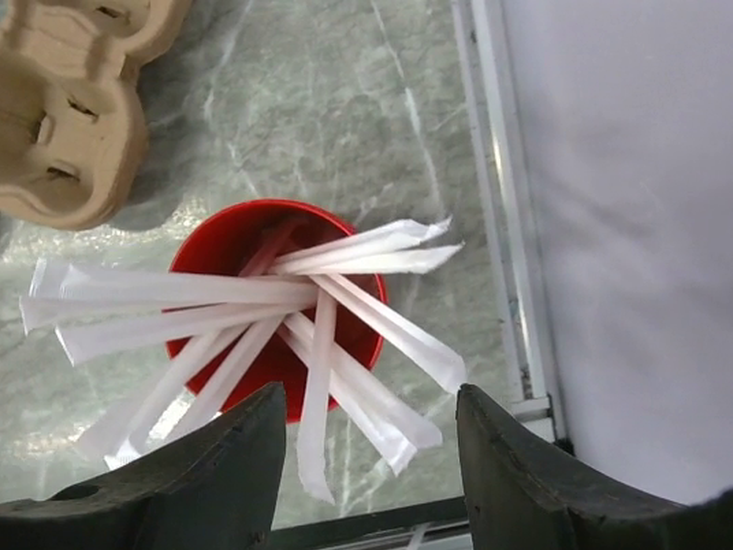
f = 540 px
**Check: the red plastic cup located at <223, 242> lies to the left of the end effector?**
Yes

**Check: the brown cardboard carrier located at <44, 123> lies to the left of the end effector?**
Yes

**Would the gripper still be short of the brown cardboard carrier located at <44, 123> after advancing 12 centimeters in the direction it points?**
Yes

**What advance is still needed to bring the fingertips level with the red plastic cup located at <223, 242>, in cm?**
13.4

